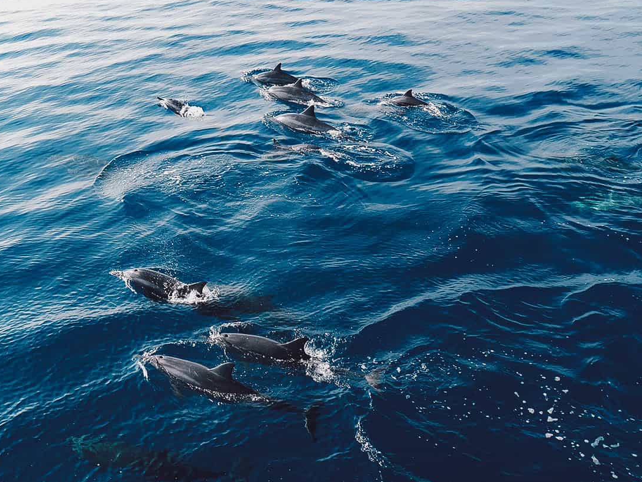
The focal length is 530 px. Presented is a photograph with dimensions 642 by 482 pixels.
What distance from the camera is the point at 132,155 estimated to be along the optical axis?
25356 millimetres

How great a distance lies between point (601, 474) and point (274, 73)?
28326 millimetres

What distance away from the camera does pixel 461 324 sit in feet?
46.8

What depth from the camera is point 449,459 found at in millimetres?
10827

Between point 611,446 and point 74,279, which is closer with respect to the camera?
point 611,446

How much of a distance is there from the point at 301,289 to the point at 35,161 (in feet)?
59.4

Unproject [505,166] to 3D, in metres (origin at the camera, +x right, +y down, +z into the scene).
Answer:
(7.78, -3.13, 22.18)

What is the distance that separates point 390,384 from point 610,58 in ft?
113

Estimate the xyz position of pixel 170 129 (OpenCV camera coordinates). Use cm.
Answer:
(-792, -589, 2809)

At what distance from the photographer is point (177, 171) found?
23.0 meters

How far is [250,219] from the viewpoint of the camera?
64.3 ft

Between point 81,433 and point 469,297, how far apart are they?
10487mm

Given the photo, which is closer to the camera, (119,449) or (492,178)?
(119,449)

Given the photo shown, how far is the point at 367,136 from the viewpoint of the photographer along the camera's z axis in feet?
82.3

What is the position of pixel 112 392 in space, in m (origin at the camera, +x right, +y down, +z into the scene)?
(-5.10, 3.70, 13.05)

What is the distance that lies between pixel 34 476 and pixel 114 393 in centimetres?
238

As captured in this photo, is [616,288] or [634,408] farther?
[616,288]

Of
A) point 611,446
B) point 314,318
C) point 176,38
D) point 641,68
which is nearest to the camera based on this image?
point 611,446

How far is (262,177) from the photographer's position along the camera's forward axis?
22199 mm

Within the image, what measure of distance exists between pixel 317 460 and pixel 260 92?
25.9 meters

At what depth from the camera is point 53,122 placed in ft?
104

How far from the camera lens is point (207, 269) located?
56.0ft

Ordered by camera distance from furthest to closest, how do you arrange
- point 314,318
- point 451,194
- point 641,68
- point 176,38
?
1. point 176,38
2. point 641,68
3. point 451,194
4. point 314,318
